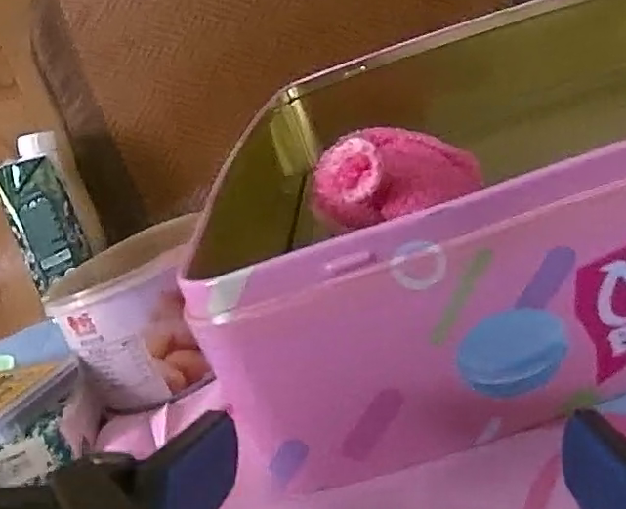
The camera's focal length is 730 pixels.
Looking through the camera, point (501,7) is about 49.0 centimetres away.
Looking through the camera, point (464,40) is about 41.7 centimetres away.
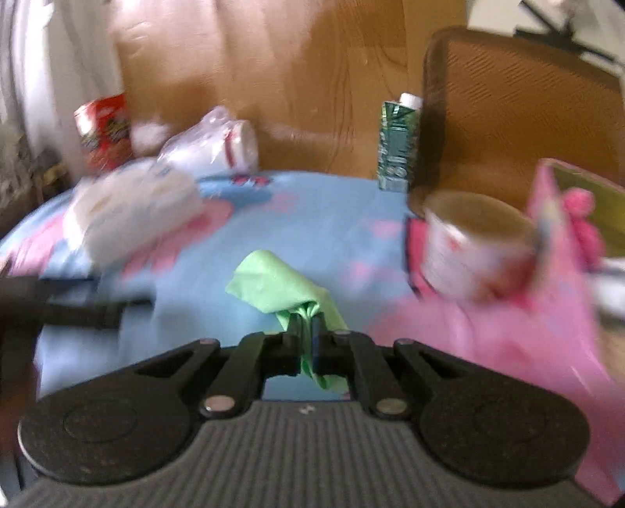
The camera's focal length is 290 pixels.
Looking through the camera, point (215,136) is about 37.7 centimetres away.
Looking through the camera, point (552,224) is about 14.4 centimetres away.
